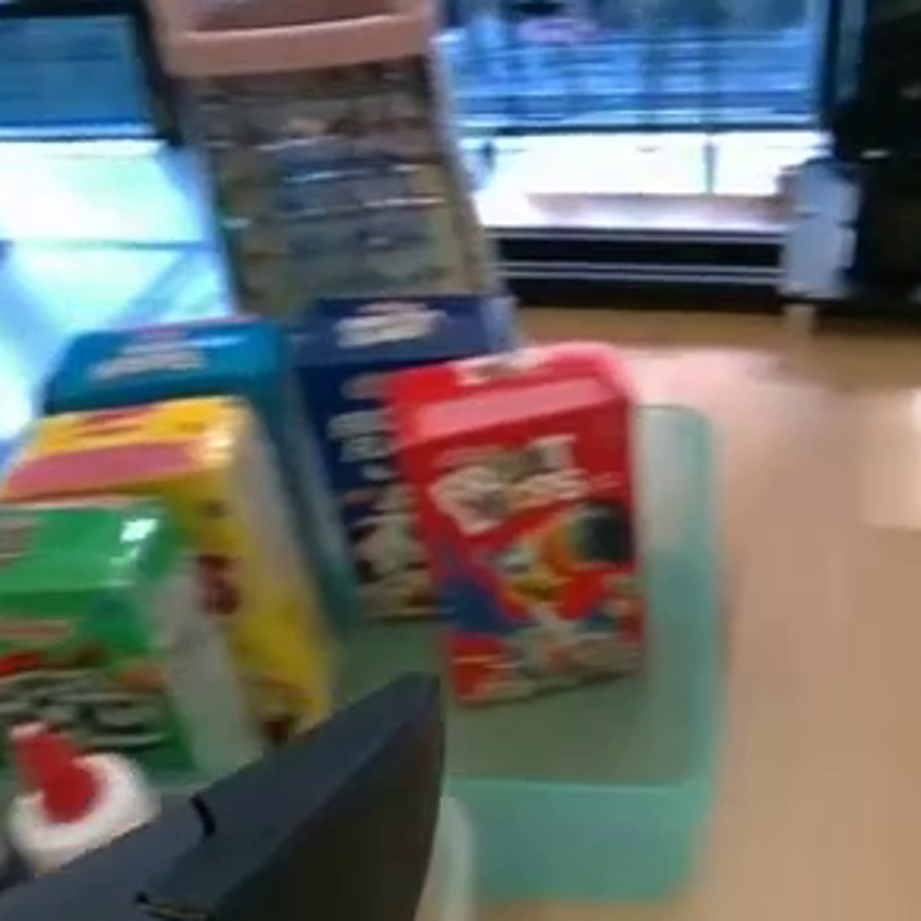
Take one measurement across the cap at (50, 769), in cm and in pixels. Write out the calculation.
Actual size ≈ 2.6 cm
Edge pixels: (18, 725), (83, 815)
Apparent size = √((83 − 18)² + (815 − 725)²) = 111 px
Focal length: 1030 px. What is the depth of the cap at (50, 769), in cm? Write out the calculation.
Distance = focal length × actual size ÷ apparent size = 1030 × 2.6 ÷ 111 = 24.1 cm
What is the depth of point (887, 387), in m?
0.54
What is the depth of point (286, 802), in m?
0.07
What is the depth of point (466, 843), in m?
0.26
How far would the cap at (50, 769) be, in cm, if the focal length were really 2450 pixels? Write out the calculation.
Distance = focal length × actual size ÷ apparent size = 2450 × 2.6 ÷ 111 = 57.4 cm
